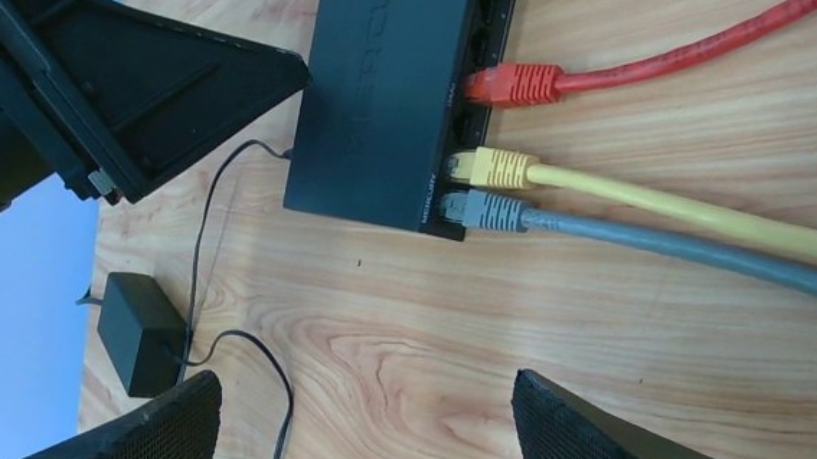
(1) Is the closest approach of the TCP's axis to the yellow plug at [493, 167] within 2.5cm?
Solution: No
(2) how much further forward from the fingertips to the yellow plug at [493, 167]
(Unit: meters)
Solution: Approx. 0.080m
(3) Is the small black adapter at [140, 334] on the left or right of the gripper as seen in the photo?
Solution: Left
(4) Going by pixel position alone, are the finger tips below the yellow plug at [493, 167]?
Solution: Yes
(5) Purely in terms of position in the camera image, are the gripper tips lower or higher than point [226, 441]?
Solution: Higher
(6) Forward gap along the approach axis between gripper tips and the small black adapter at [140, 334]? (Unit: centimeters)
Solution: Approx. 16.2cm
